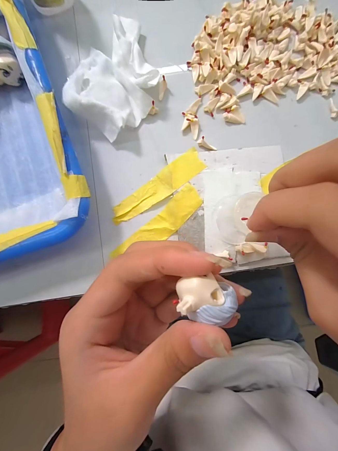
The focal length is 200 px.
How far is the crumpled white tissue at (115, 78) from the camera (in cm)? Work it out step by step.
Endpoints: (139, 23), (74, 113)
Physical span: about 8.5 cm
Span in the image = sqrt((139 - 74)^2 + (113 - 23)^2) = 111 px
Depth = focal length * physical span / span in the image = 200 * 8.5 / 111 = 15.3 cm
